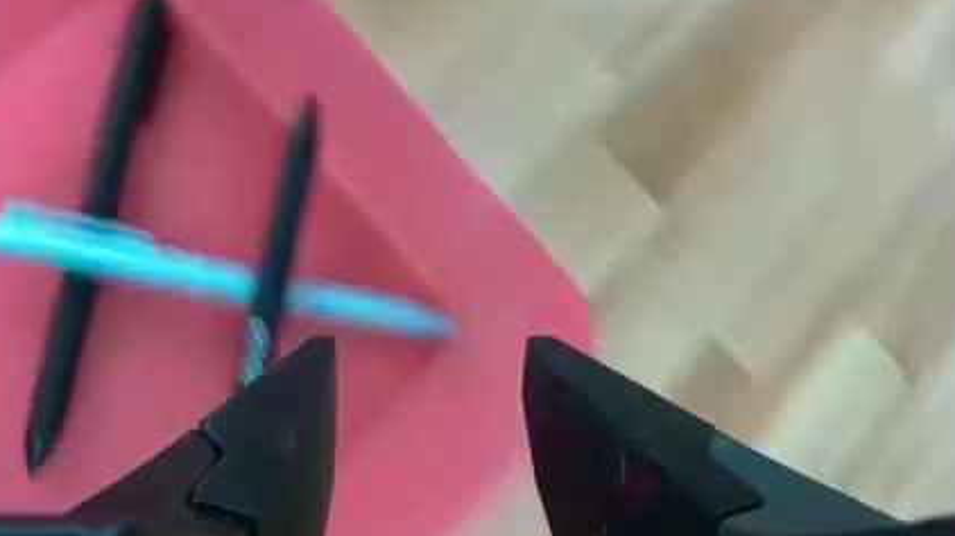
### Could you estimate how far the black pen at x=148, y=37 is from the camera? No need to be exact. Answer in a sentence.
The distance from the camera to the black pen at x=148, y=37 is 214 millimetres.

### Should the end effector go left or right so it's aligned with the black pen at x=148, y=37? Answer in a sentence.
Aligning the TCP with the black pen at x=148, y=37 requires a shift to the left.

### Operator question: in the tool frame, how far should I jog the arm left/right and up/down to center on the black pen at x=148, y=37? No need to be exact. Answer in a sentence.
In the end effector's frame, pointing the fingers straight at the black pen at x=148, y=37 calls for a shift of 77 millimetres left and 40 millimetres up.

